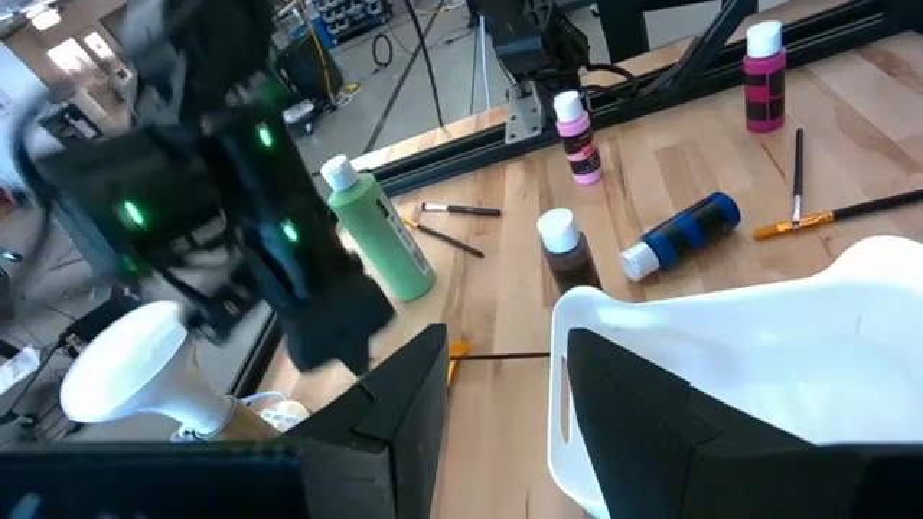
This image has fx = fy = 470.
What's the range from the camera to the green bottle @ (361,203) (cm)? 42.2 centimetres
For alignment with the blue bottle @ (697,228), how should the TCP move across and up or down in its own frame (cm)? right 17.5 centimetres, down 4.5 centimetres
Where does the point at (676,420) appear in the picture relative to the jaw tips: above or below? below
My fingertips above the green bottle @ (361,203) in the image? no
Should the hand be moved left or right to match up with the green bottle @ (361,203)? left
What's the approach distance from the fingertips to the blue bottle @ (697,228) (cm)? 26.4 centimetres
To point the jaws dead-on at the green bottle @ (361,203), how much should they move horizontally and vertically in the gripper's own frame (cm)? left 10.5 centimetres, down 3.8 centimetres
